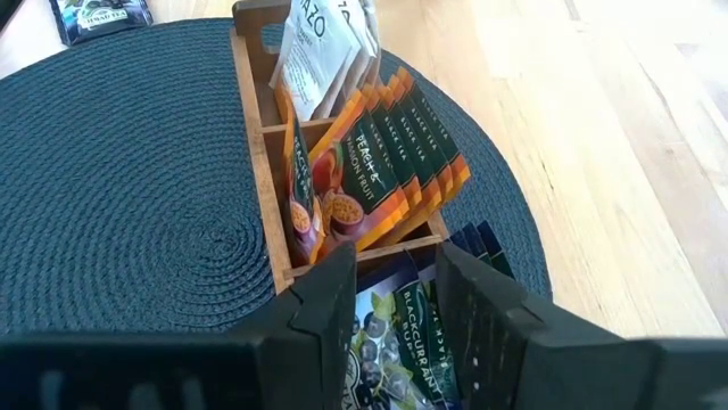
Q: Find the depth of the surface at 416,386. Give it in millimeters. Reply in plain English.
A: Relative to the camera, the surface at 416,386 sits at a depth of 140 mm.
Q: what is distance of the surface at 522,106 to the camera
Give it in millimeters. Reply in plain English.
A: The z-distance from the camera to the surface at 522,106 is 284 mm.
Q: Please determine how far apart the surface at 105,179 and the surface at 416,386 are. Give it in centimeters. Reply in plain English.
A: Taking depth into account, the surface at 105,179 and the surface at 416,386 are 21.2 cm apart.
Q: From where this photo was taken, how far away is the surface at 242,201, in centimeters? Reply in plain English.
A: The distance from the camera to the surface at 242,201 is 22.1 cm.
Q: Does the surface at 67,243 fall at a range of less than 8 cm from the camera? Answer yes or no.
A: No
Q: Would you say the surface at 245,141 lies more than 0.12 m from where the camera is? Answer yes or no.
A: Yes
